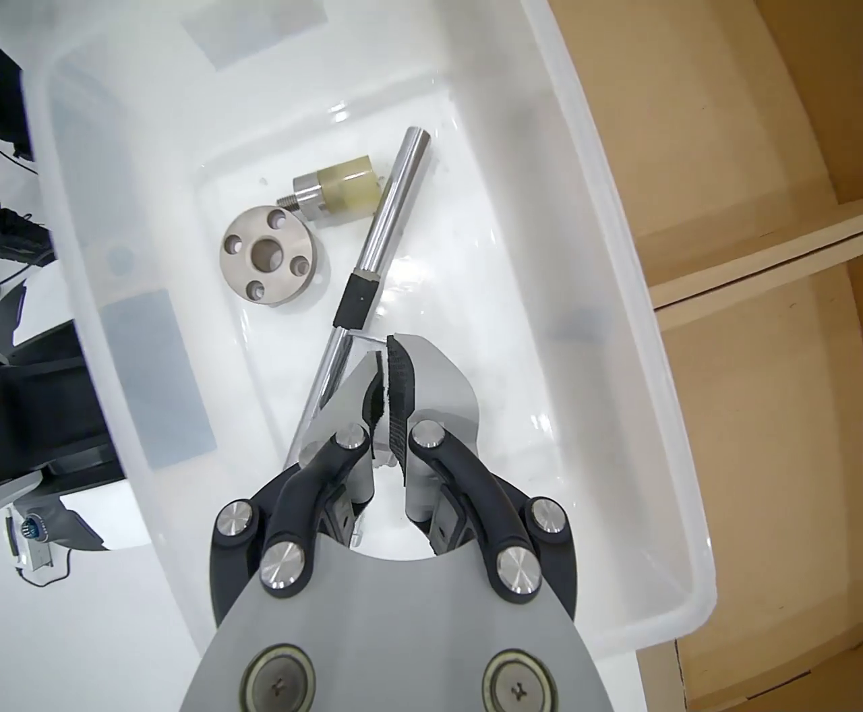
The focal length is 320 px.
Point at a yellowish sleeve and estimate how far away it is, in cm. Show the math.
Pixel: (337, 191)
Endpoints: (323, 198), (377, 181)
Apparent span = √((377 - 323)² + (198 - 181)²) = 57 px
Real span ≈ 3.1 cm
Depth = focal length · real span / apparent span = 320 · 3.1 / 57 = 17.4 cm
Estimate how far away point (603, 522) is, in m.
0.193
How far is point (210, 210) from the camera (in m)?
0.204
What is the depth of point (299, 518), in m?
0.067
